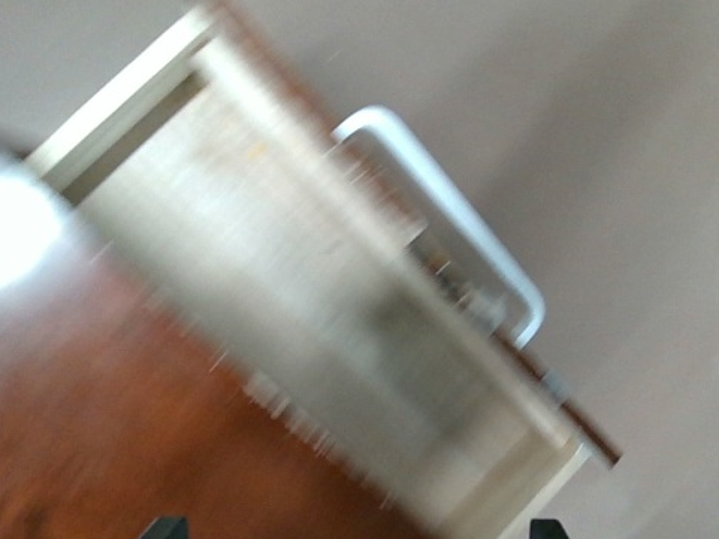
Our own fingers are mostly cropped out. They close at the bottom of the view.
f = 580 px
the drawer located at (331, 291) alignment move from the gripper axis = 29 mm to the left, 59 mm up
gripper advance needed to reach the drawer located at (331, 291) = 193 mm
